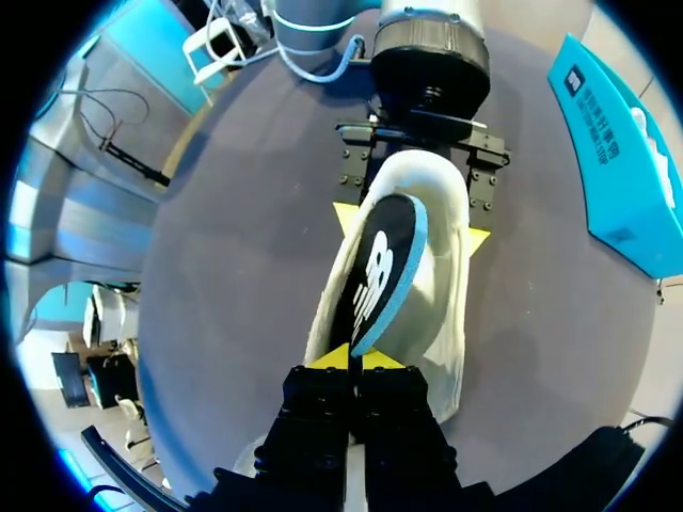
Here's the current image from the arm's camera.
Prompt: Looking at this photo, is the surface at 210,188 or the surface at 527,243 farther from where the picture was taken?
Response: The surface at 210,188 is deeper.

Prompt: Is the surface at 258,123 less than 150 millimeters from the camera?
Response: no

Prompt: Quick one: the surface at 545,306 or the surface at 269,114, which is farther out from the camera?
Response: It would be the surface at 269,114.

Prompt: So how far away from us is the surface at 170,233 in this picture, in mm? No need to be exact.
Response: That's 256 millimeters.

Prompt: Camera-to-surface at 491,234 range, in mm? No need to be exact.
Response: 190 millimeters, roughly.

